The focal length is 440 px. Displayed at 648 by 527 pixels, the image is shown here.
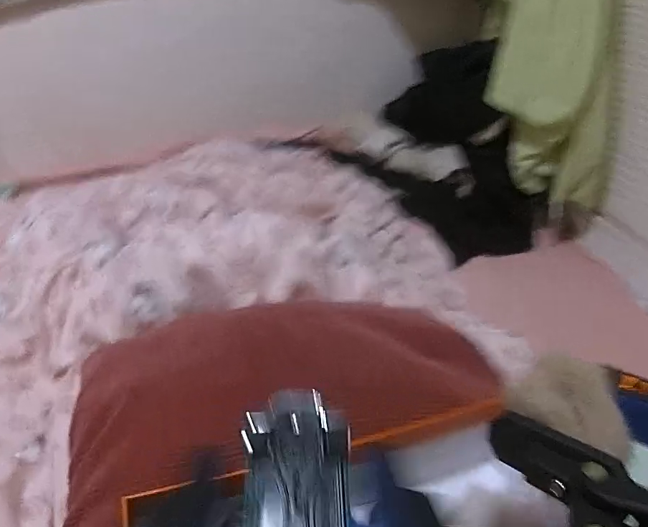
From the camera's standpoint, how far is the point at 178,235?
49.1cm

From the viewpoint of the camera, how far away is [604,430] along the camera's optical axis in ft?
0.414

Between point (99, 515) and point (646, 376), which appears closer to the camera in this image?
point (99, 515)

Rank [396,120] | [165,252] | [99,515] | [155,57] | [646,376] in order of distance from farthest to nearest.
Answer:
[396,120] > [155,57] > [646,376] > [165,252] > [99,515]

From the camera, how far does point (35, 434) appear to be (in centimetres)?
38.3

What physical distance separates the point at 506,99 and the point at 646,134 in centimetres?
33.4

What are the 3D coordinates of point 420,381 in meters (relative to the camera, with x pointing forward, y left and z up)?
(0.281, -0.065, -0.076)

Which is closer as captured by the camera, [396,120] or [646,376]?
[646,376]

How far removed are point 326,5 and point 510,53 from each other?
20.10 inches

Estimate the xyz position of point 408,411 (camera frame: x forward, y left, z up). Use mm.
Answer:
(260, -53, -90)

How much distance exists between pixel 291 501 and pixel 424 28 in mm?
1365

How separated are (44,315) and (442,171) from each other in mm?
963

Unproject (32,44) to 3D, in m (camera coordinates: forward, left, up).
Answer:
(0.864, 0.724, 0.614)

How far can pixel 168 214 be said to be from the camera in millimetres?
747

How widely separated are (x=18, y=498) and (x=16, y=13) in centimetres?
113.8

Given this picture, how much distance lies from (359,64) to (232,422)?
1.186 metres

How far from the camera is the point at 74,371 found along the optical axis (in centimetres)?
45.8

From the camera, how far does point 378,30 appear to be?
1.154 meters

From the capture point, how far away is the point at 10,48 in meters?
0.840

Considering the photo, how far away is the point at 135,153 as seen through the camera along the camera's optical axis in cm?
113.2

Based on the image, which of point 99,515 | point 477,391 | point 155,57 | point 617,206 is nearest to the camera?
point 99,515

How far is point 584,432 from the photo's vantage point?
0.127m

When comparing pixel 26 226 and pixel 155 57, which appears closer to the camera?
pixel 26 226
